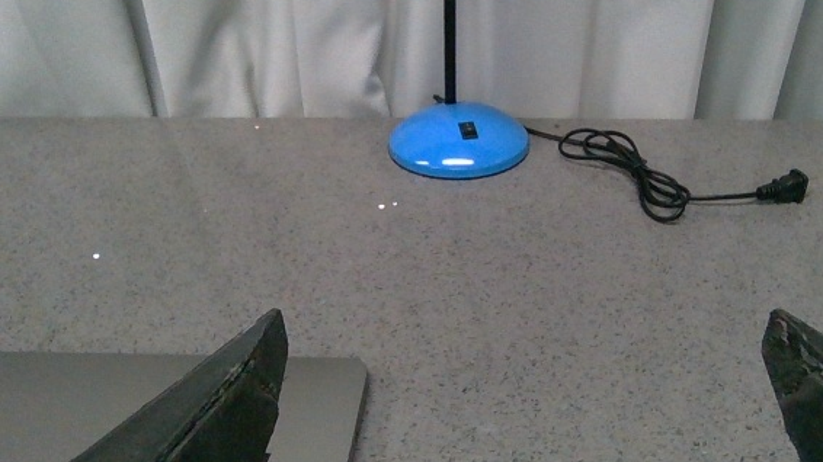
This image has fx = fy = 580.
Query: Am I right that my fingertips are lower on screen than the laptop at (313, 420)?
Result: No.
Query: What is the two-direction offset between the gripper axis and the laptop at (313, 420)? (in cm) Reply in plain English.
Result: You'd move 8.8 centimeters left and 18.5 centimeters down.
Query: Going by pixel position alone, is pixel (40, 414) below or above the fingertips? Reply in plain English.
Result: Pixel (40, 414) appears below the fingertips in the image.
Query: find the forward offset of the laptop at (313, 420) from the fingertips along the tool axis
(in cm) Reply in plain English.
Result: 12.6 centimeters.
